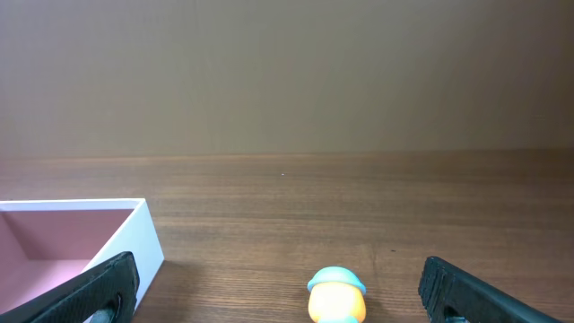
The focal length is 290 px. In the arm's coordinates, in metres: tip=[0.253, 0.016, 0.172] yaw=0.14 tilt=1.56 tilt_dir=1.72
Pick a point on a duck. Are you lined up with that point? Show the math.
Duck: pixel (336, 294)
Spot straight below the gripper: below the picture
Offset right in the picture: about 0.038 m
Offset up in the picture: about 0.112 m
Picture right, in the arm's axes = (cos(yaw), sin(yaw)) = (cos(0.14), sin(0.14)) = (0.990, 0.140)
Picture up, in the arm's axes = (-sin(yaw), cos(yaw)) = (-0.140, 0.990)
Move = offset right * picture right + offset up * picture up = 0.038 * (0.990, 0.140) + 0.112 * (-0.140, 0.990) = (0.022, 0.116) m
Target = tip + move = (0.253, 0.016) + (0.022, 0.116) = (0.275, 0.132) m
Length of the move = sqrt(0.022^2 + 0.116^2) = 0.118 m
Lined up (within 0.02 m)? 0.118 >= 0.02, so no
